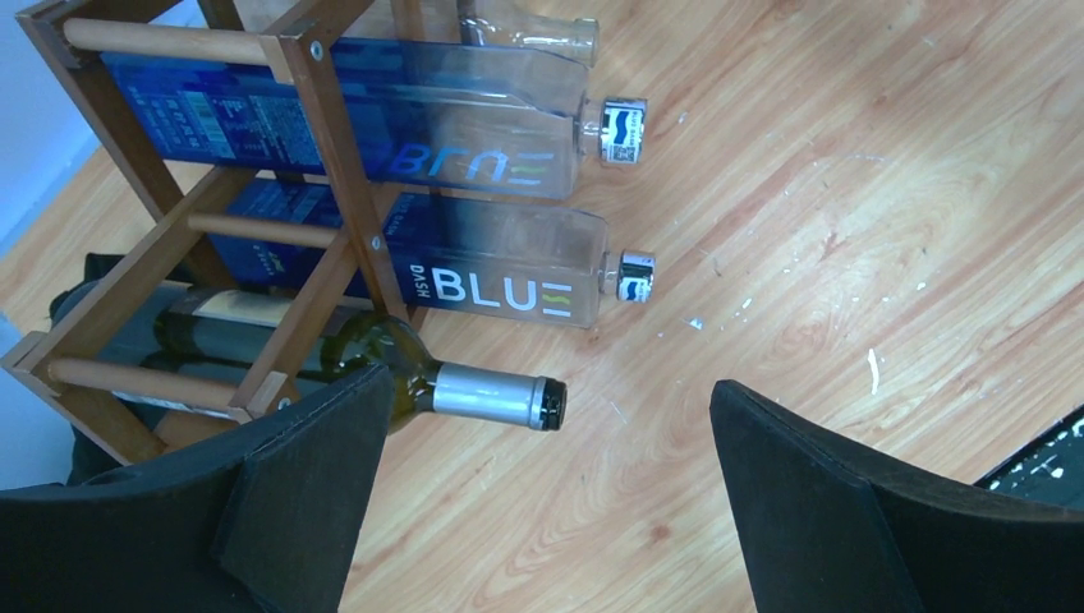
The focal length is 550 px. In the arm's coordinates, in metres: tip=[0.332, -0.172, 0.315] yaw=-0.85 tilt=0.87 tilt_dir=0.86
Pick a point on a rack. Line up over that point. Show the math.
Rack: pixel (77, 28)
Spot straight below the gripper: (613, 331)
Offset right in the picture ≈ -0.218 m
Offset up in the picture ≈ 0.134 m
Picture right, in the arm's axes = (cos(yaw), sin(yaw)) = (cos(-0.85), sin(-0.85)) = (0.660, -0.751)
Picture up, in the arm's axes = (-sin(yaw), cos(yaw)) = (0.751, 0.660)
Move = offset right × picture right + offset up × picture up = -0.218 × (0.660, -0.751) + 0.134 × (0.751, 0.660) = (-0.043, 0.252) m
Target = tip + move = (0.332, -0.172) + (-0.043, 0.252) = (0.289, 0.080) m
Distance to move = √((-0.043)² + 0.252²) = 0.256 m
Lined up before moving (within 0.02 m)? 0.256 ≥ 0.02, so no
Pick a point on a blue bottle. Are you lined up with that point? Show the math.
Blue bottle: pixel (476, 118)
Spot straight below the gripper: (613, 331)
Offset right in the picture ≈ -0.061 m
Offset up in the picture ≈ 0.114 m
Picture right, in the arm's axes = (cos(yaw), sin(yaw)) = (cos(-0.85), sin(-0.85)) = (0.660, -0.751)
Picture up, in the arm's axes = (-sin(yaw), cos(yaw)) = (0.751, 0.660)
Move = offset right × picture right + offset up × picture up = -0.061 × (0.660, -0.751) + 0.114 × (0.751, 0.660) = (0.045, 0.121) m
Target = tip + move = (0.332, -0.172) + (0.045, 0.121) = (0.377, -0.051) m
Distance to move = √(0.045² + 0.121²) = 0.129 m
Lined up (within 0.02 m)? 0.129 ≥ 0.02, so no
